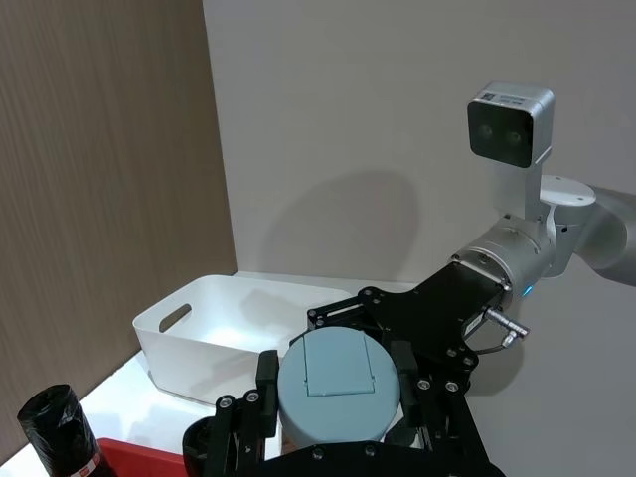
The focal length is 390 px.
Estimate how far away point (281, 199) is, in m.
0.907
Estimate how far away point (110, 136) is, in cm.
62.0
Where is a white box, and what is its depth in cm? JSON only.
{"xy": [204, 358], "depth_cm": 52.0}
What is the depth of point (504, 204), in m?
0.289
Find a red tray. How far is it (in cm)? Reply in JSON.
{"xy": [133, 461], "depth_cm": 40.5}
